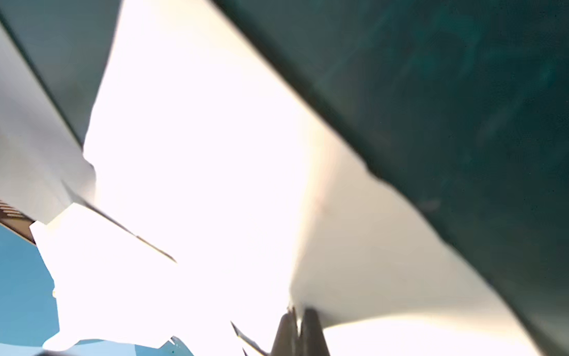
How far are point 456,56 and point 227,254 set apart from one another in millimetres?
105

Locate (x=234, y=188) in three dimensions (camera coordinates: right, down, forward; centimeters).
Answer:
(-1.3, 0.2, 9.0)

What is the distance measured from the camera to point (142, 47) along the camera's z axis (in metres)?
0.07

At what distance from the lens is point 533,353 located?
67 millimetres

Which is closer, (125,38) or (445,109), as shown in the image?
(445,109)

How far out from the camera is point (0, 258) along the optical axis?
72.7 centimetres

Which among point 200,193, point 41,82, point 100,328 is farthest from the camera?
point 100,328

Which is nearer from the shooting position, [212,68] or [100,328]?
[212,68]

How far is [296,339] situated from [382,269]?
27mm

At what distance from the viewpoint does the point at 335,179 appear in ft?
0.21

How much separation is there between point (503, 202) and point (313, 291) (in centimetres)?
6.5

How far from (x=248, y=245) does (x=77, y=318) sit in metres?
0.23

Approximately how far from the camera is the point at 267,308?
0.471 feet

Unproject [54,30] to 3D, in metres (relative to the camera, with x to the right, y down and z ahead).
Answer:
(-0.063, -0.038, 0.093)

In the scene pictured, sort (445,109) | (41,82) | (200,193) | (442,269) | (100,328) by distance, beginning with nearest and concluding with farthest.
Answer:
(445,109), (442,269), (200,193), (41,82), (100,328)

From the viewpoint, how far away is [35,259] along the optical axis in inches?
29.64

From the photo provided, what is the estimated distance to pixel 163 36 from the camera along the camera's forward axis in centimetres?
6.5

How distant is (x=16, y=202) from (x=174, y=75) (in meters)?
0.26

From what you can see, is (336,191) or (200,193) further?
(200,193)

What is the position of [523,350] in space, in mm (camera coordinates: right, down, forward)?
(45, 30, 68)

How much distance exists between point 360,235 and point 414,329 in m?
0.03

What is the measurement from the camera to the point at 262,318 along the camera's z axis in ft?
0.53

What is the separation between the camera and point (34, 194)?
0.26m
